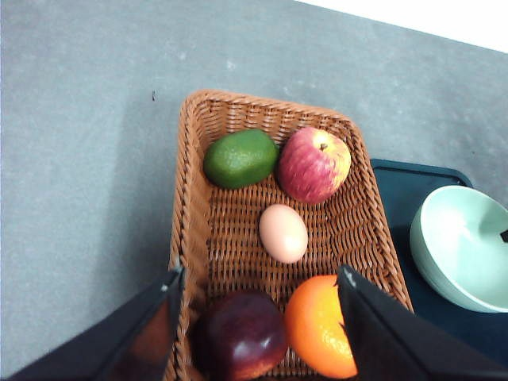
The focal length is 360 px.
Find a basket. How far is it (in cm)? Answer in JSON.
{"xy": [216, 244], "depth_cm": 34.1}
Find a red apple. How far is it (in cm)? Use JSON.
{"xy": [314, 163], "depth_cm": 34.0}
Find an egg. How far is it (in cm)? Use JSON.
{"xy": [282, 230], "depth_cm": 32.7}
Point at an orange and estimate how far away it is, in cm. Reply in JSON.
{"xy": [313, 317], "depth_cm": 27.3}
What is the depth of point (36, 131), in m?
0.366
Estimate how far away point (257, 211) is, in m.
0.372
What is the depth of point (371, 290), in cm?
10.5
